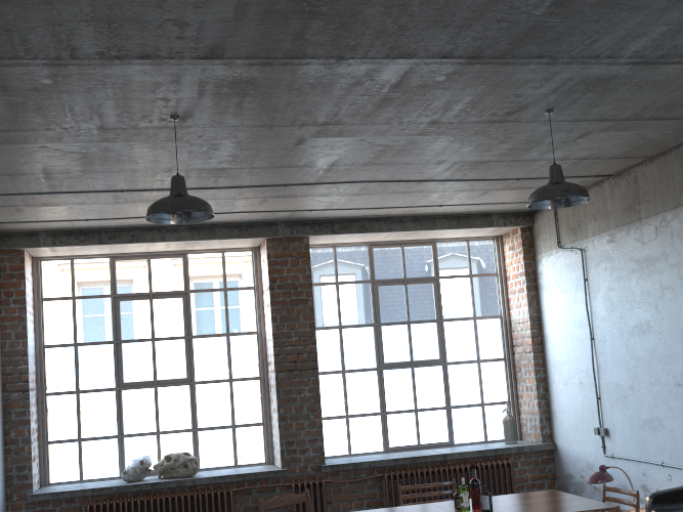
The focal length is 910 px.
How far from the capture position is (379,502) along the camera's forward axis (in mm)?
11321

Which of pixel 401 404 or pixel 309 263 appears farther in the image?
pixel 401 404

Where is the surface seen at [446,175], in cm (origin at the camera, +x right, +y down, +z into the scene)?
(110, -84, 945)

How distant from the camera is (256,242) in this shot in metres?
11.7

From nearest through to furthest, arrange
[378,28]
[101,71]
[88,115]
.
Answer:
[378,28]
[101,71]
[88,115]

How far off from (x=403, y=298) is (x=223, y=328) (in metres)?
2.51

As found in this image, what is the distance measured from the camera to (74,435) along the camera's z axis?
11.4 meters

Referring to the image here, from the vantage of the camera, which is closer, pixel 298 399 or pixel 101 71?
pixel 101 71

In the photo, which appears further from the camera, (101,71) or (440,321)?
(440,321)

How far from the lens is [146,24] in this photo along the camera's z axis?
3722 mm

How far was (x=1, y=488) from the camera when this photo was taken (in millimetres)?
10213

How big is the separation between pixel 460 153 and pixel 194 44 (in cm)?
483

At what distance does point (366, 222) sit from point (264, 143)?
4230mm

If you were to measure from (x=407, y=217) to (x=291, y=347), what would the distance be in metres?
2.26

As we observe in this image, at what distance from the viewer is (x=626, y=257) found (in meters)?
9.86

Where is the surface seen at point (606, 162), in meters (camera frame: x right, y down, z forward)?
(2.74, -0.97, 9.40)

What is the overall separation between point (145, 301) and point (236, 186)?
10.8 ft

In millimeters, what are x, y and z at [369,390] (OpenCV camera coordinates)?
(375, 1826, 12289)

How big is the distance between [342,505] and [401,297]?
2.97 meters

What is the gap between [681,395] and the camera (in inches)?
352

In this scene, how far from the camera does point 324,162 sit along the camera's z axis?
8438mm

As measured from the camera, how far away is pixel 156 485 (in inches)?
422

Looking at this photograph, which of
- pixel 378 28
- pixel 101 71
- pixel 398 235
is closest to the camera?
pixel 378 28
